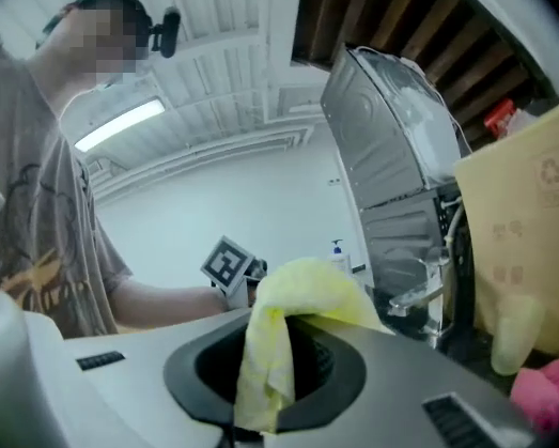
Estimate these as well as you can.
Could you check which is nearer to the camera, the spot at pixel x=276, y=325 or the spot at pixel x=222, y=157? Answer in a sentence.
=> The spot at pixel x=276, y=325 is closer to the camera.
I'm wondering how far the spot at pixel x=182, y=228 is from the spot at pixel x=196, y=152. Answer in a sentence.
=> It comes to 1.15 meters.
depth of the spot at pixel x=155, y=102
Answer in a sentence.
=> It's about 1.02 meters away.
